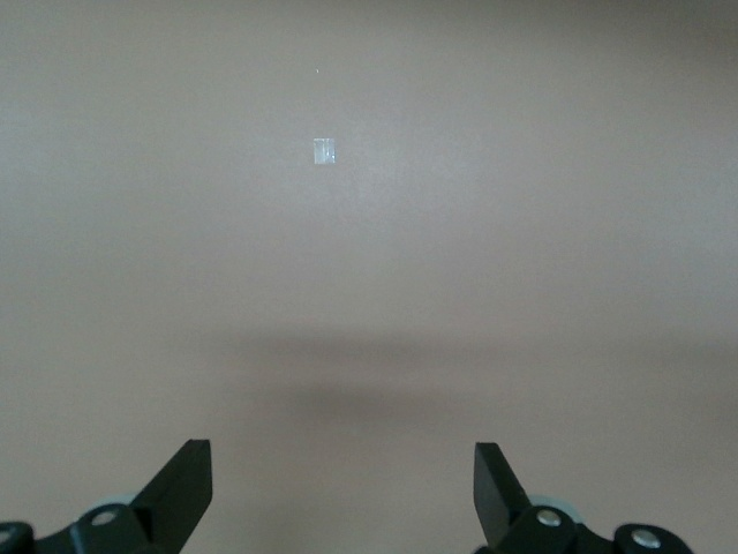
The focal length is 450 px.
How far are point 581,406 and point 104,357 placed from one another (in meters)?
0.618

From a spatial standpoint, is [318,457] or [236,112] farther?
[318,457]

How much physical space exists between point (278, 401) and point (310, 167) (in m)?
0.296

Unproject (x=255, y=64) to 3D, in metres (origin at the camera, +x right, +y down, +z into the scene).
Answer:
(-0.137, -0.254, 0.518)

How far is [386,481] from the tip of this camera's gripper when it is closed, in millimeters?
473

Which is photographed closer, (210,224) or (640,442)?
(210,224)

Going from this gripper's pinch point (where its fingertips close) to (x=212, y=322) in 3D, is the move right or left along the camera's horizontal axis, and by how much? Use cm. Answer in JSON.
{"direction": "left", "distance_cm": 19.0}

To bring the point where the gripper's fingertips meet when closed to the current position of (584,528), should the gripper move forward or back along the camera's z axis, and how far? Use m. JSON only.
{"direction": "back", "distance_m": 0.057}

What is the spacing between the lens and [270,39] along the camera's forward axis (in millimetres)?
515

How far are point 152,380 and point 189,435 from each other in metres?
0.087

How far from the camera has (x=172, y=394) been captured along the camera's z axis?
22.56 inches

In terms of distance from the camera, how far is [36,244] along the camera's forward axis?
21.48 inches

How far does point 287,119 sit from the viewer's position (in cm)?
52.7

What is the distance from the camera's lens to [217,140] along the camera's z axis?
53.0 cm

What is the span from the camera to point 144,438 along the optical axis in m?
0.581

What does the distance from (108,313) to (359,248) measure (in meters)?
0.325

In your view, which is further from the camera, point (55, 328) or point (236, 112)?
point (55, 328)

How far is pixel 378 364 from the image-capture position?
1.864ft

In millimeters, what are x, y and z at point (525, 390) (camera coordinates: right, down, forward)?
(196, 140, 574)

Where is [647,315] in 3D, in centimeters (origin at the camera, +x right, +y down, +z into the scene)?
(34.8, 4.3, 56.2)

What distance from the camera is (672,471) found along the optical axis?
23.25 inches

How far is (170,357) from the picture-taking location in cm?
56.6

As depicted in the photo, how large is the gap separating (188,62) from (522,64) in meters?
0.391

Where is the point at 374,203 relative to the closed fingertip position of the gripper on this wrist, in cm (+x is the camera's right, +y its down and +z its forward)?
(1.2, -15.7, 37.7)

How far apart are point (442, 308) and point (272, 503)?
345mm
